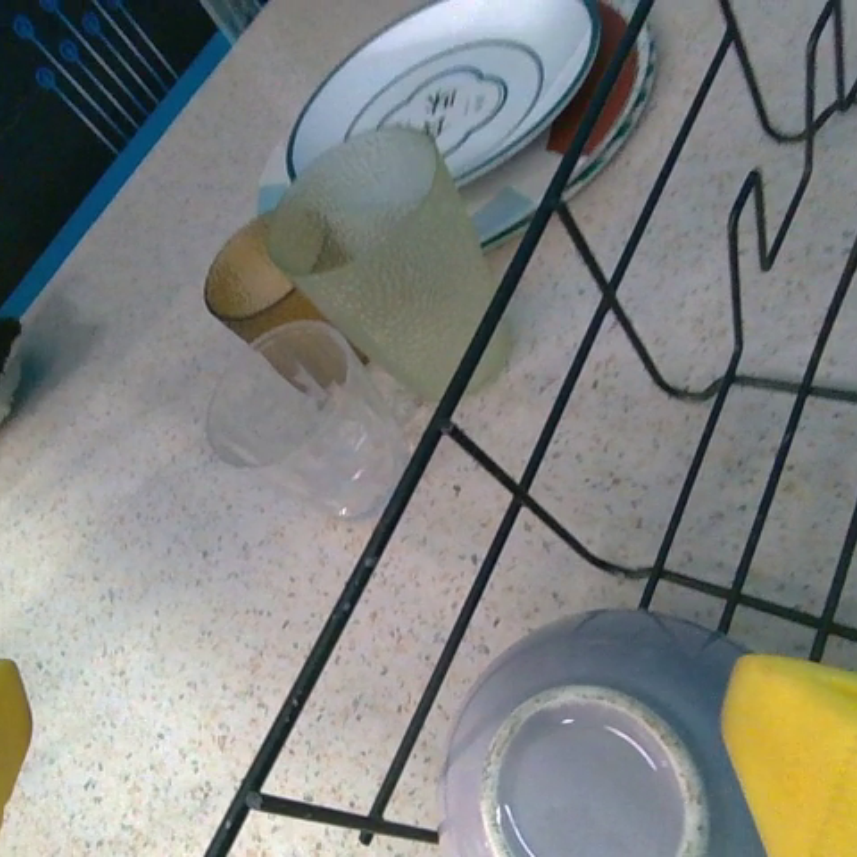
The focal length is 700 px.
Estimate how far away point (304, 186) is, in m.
0.299
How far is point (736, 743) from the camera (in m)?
0.092
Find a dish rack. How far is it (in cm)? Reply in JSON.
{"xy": [250, 798], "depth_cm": 16.8}
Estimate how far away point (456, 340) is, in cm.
30.4
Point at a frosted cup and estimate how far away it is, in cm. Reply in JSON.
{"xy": [374, 236], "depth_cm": 28.1}
